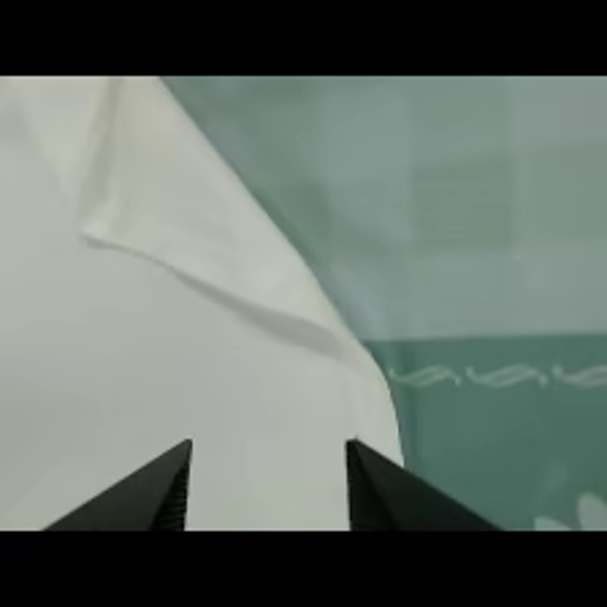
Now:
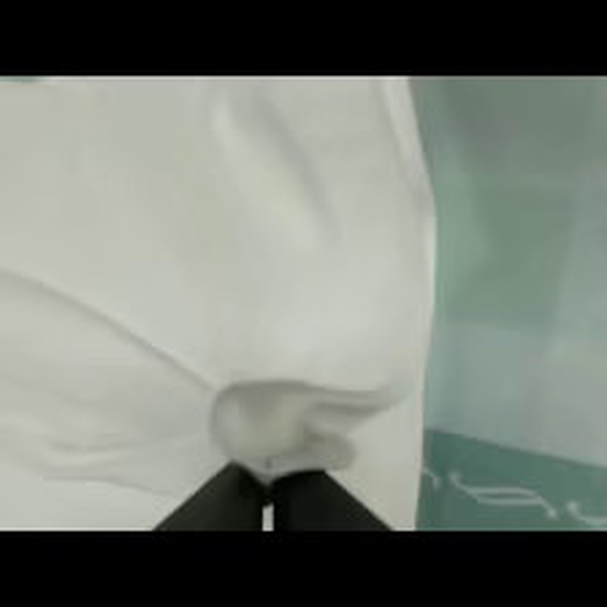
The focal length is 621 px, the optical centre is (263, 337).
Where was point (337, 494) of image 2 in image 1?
on the gripper
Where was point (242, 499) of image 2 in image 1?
on the gripper
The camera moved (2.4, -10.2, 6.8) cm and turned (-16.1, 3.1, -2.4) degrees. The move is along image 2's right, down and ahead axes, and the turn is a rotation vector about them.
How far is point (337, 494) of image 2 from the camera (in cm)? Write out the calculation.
Same point in image 1: it moves with the camera, so can't triangulate
Depth ≈ 15.0 cm
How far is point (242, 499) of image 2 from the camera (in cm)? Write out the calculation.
Same point in image 1: it moves with the camera, so can't triangulate
Depth ≈ 14.7 cm
